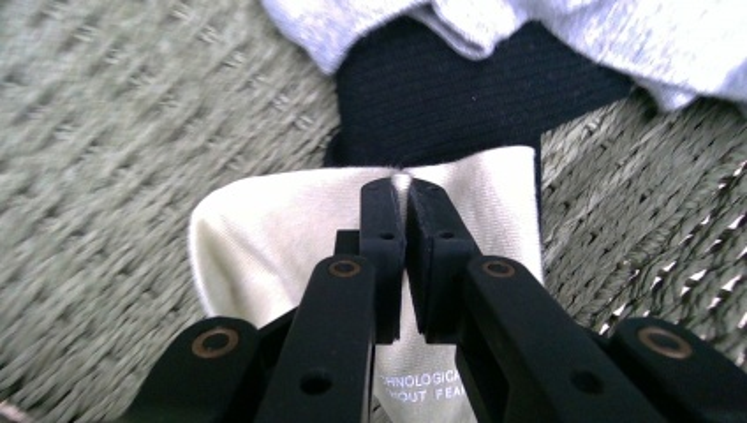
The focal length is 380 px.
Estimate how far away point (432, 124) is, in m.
0.12
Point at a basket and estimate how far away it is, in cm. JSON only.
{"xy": [113, 133], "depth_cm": 12.3}
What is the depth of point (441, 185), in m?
0.11
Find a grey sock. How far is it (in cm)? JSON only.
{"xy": [619, 36], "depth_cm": 11.7}
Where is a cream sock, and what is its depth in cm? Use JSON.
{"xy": [291, 238], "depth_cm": 11.1}
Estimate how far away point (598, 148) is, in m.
0.14
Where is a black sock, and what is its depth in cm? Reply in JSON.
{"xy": [441, 97], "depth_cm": 11.7}
